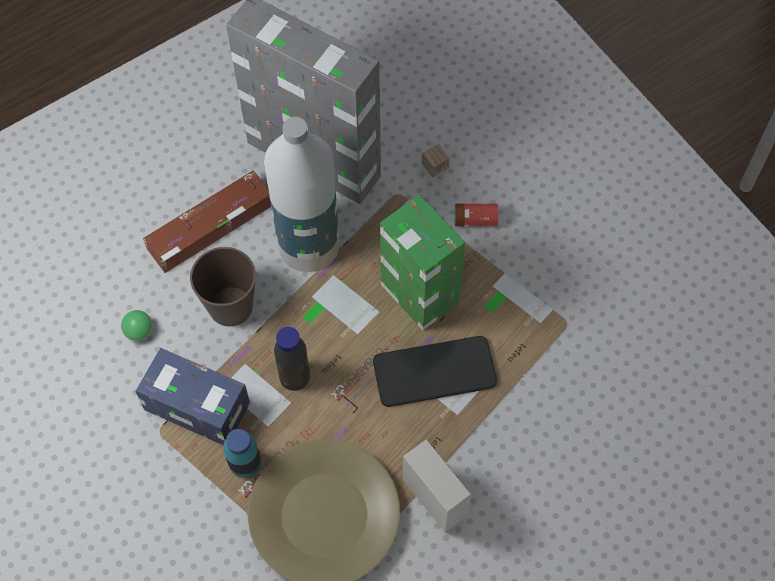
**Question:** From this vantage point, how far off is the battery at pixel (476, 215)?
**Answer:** 6.2 ft

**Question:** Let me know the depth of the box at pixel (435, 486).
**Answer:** 5.4 ft

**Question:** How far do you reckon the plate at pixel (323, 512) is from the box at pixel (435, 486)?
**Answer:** 0.6 ft

